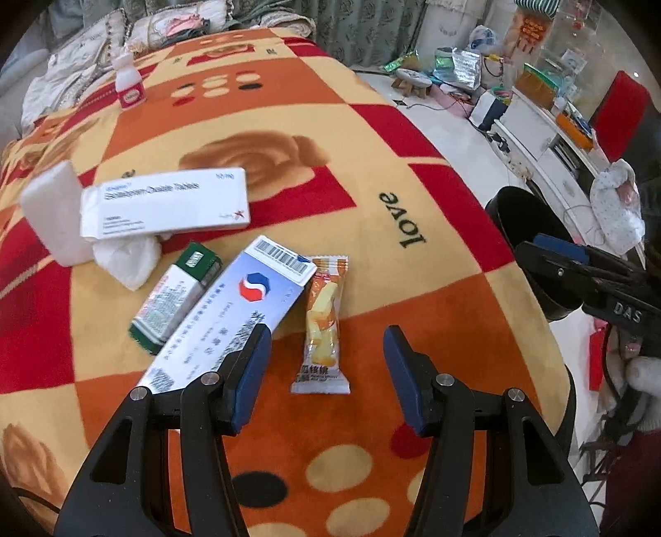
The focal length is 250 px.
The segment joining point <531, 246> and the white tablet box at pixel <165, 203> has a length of 10 inches.
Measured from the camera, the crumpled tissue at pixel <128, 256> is 5 inches away.
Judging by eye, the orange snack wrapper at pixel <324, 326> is 5 inches from the camera.
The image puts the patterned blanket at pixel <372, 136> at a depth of 10 inches.
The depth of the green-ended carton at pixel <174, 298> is 5 inches.
